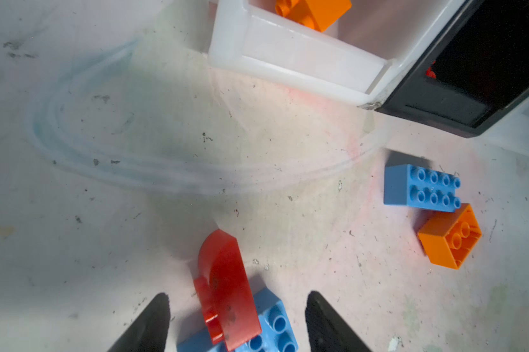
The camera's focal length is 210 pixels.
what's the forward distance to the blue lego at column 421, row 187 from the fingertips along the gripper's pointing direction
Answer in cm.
9.1
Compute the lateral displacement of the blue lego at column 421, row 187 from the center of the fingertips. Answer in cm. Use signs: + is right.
+15.3
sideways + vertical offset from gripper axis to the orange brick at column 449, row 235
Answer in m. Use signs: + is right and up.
+0.184, -0.039
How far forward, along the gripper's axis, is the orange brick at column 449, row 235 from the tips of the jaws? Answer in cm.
8.0
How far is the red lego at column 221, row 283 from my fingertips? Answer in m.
0.012
